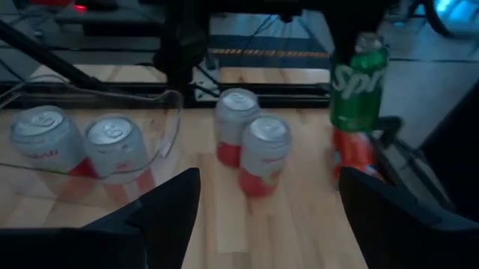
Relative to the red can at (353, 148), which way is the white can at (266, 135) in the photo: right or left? Left
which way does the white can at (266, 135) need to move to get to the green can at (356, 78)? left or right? Right
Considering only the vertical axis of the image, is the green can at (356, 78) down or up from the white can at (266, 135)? Up
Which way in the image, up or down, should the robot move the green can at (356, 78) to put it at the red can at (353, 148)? Down
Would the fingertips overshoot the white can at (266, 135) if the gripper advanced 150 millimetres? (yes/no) No
